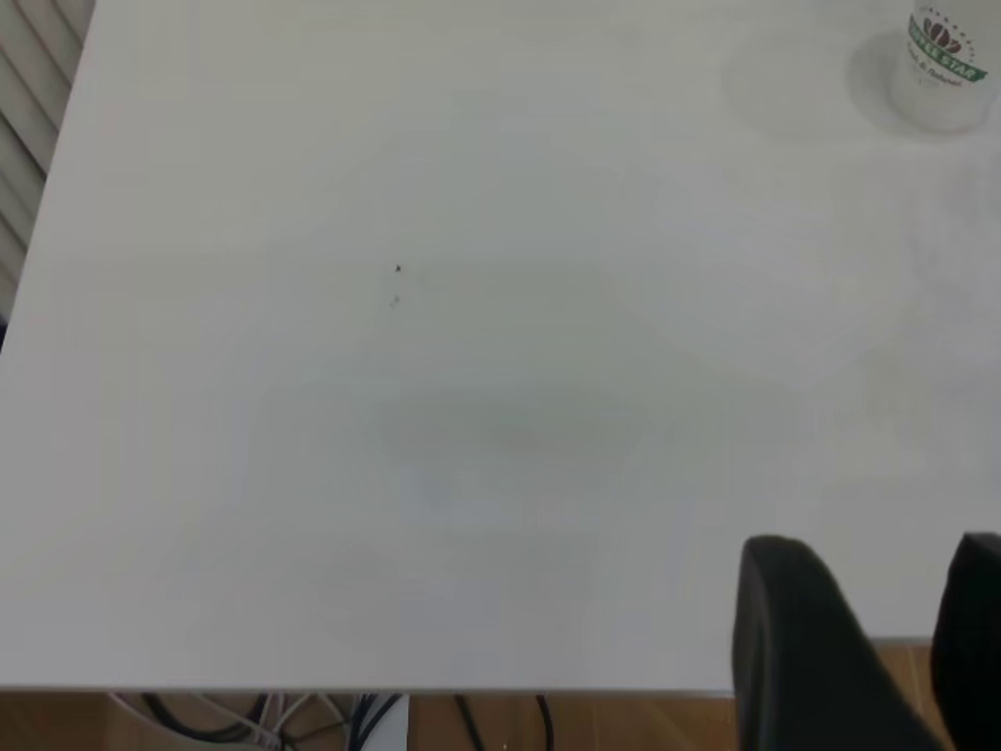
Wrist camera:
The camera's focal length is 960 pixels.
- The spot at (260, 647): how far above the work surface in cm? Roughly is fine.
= 0
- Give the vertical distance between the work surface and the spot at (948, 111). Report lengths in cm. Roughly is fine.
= 2
